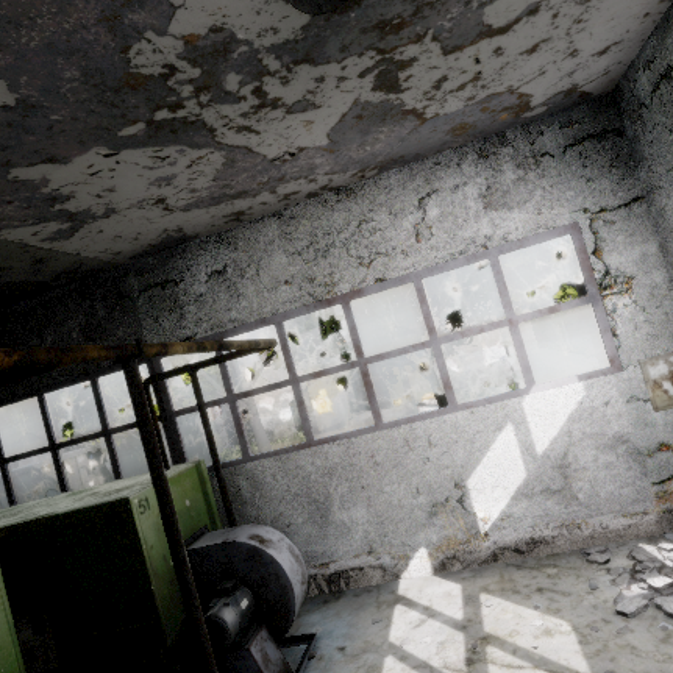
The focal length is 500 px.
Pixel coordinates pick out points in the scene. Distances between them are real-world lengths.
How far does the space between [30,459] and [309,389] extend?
1466 cm

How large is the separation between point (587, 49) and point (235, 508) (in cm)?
904

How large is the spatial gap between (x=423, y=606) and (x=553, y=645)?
2.15 metres

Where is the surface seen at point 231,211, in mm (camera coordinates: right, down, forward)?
(-1776, -2119, 8527)

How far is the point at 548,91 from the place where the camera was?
7.25 metres

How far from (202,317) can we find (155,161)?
3789 millimetres

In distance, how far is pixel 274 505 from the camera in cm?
918

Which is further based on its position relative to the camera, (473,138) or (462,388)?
(462,388)

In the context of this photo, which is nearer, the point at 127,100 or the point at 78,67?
the point at 78,67

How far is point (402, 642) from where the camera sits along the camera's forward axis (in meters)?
6.80

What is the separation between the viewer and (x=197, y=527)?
772 centimetres

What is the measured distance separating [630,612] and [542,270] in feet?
32.7

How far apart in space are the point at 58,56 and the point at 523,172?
674 centimetres

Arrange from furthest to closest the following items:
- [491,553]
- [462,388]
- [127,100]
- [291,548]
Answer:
[462,388] → [491,553] → [291,548] → [127,100]

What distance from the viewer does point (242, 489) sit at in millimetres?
9313

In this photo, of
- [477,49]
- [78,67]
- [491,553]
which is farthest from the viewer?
[491,553]

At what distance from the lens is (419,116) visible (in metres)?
6.89

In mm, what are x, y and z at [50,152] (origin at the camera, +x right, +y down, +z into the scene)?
(-3027, -1950, 5329)

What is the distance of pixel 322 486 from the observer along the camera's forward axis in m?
8.97

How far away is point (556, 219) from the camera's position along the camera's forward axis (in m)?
8.08

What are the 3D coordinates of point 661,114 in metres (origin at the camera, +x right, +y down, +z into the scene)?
(4.32, -2.95, 6.65)

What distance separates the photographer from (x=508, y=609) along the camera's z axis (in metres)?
6.92

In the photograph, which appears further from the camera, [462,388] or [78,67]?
[462,388]
